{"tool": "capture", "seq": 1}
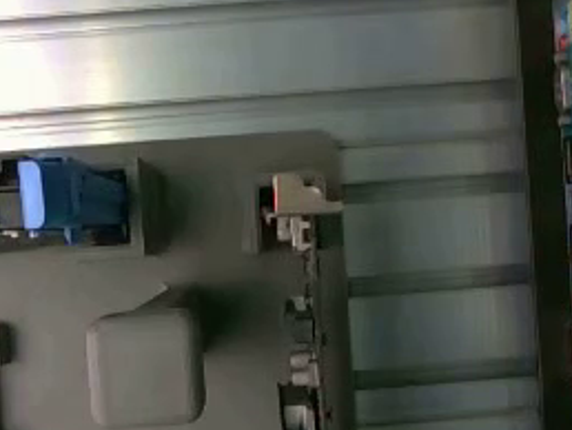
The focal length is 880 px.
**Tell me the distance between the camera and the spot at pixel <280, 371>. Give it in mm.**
364 millimetres

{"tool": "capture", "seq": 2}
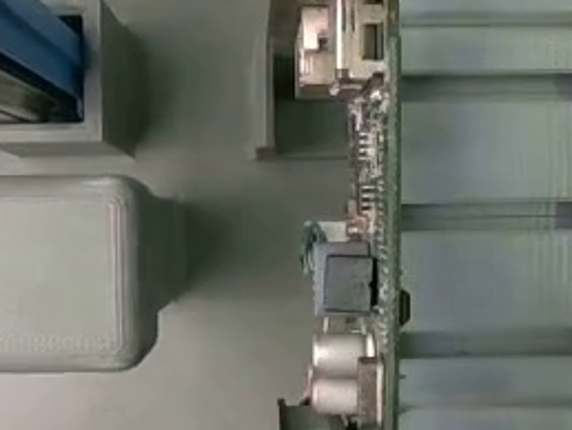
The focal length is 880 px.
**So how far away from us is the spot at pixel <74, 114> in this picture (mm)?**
232 millimetres

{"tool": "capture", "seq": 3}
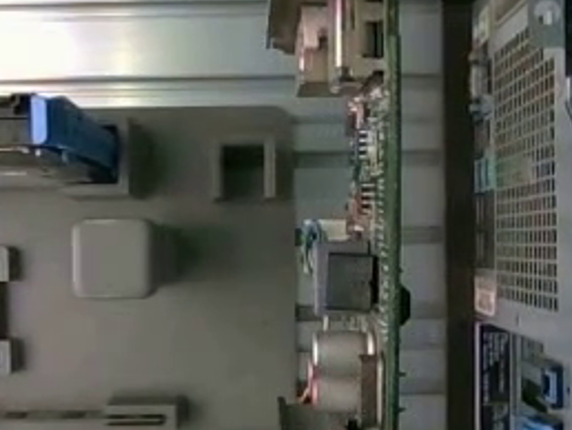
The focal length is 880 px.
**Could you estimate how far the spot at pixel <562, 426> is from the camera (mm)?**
307 millimetres

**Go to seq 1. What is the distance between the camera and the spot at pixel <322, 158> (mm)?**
366 millimetres

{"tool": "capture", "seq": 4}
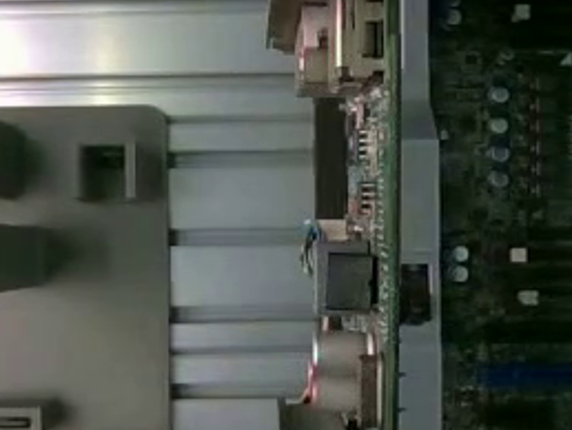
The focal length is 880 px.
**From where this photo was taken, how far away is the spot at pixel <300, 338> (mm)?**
447 millimetres

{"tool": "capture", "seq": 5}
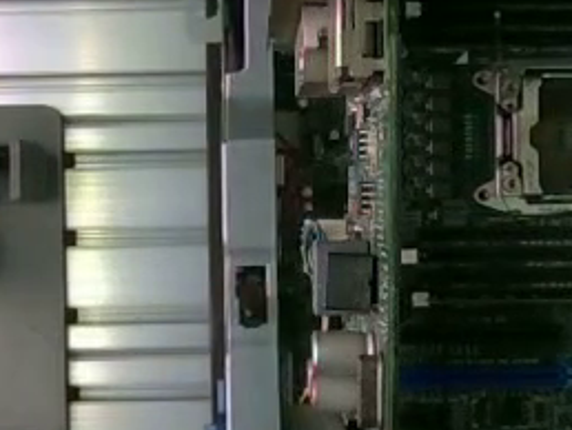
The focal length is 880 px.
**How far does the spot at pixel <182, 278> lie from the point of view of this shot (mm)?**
443 millimetres

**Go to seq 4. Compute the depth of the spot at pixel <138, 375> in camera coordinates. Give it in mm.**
442 millimetres

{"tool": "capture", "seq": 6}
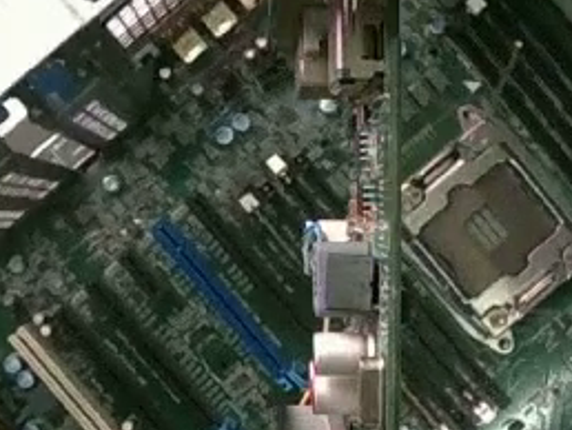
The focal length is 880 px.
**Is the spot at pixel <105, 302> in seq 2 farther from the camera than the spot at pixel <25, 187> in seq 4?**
no

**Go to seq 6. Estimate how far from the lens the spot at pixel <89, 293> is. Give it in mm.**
404 millimetres

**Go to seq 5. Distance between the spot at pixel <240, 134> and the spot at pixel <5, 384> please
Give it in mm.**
231 millimetres

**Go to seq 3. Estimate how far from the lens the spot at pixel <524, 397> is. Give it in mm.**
421 millimetres

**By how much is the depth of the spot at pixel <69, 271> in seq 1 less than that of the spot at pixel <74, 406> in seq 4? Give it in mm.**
80 millimetres

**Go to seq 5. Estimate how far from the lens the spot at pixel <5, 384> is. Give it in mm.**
436 millimetres

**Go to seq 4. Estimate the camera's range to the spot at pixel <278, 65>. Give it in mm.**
449 millimetres

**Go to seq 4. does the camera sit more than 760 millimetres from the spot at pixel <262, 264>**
no

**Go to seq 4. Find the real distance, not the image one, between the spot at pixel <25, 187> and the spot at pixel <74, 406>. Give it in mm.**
115 millimetres

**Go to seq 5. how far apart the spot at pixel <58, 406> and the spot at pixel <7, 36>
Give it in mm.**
190 millimetres

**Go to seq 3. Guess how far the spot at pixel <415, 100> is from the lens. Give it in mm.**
456 millimetres

